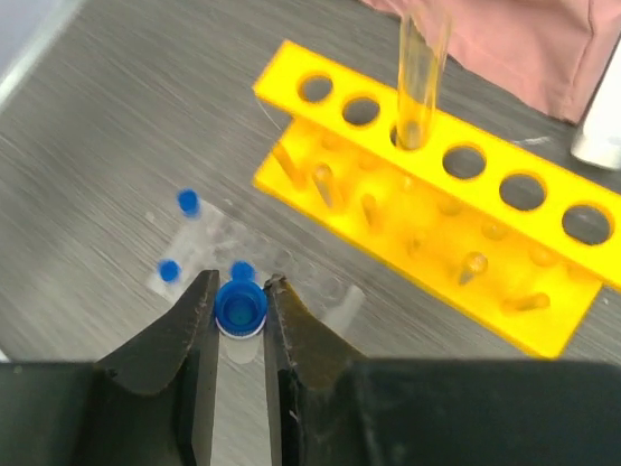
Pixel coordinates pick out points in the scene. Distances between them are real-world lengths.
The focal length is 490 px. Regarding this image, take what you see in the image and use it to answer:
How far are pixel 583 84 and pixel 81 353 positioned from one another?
1.335ft

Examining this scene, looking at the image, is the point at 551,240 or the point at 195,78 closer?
the point at 551,240

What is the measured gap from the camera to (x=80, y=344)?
1.232 feet

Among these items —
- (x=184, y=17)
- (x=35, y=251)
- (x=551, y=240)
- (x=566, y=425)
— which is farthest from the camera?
(x=184, y=17)

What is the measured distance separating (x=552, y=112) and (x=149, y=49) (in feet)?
1.10

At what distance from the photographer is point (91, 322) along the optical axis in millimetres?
378

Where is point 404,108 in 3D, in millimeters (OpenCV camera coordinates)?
(49, -66, 263)

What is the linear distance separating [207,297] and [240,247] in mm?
250

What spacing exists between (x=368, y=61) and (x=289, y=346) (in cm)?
34.2

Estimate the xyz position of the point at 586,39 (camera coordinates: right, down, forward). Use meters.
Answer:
(0.166, -0.117, 0.313)

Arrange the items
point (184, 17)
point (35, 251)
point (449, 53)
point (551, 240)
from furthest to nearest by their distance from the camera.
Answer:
1. point (184, 17)
2. point (35, 251)
3. point (449, 53)
4. point (551, 240)

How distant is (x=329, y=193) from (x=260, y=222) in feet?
0.28

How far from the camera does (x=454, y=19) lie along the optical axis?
374mm

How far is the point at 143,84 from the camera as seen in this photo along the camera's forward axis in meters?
0.42

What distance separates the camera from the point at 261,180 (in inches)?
14.37

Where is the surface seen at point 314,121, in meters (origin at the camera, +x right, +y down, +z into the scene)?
(0.002, -0.065, 0.286)

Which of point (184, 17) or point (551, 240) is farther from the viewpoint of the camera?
point (184, 17)

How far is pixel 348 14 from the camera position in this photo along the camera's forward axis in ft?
1.32

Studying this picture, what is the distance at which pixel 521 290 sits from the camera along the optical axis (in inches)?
12.49

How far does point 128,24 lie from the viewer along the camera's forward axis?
44.4 cm

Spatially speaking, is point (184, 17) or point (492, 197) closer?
point (492, 197)

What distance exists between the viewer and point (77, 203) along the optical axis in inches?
16.02

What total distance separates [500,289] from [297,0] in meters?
0.28
